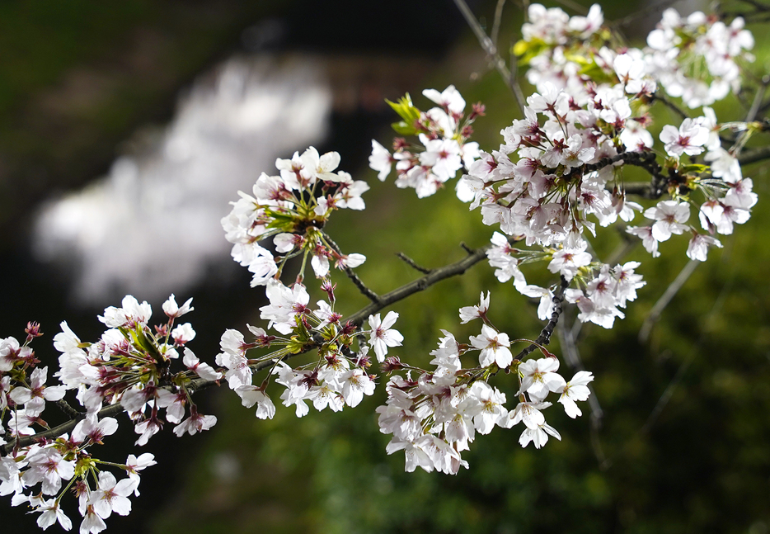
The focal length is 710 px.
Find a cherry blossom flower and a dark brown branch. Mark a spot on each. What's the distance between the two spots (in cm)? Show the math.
Cherry blossom flower: at (383, 334), depth ≈ 44.8 cm
Dark brown branch: at (420, 284), depth ≈ 47.7 cm
Difference across the image ≈ 4.0 cm
Depth difference = 47.7 - 44.8 = 2.9 cm
Distance = sqrt(difference across the image^2 + depth difference^2) = sqrt(4.0^2 + 2.9^2) = 4.9 cm
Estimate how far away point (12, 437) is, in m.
0.430
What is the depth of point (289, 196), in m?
0.453
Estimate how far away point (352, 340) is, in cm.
44.5
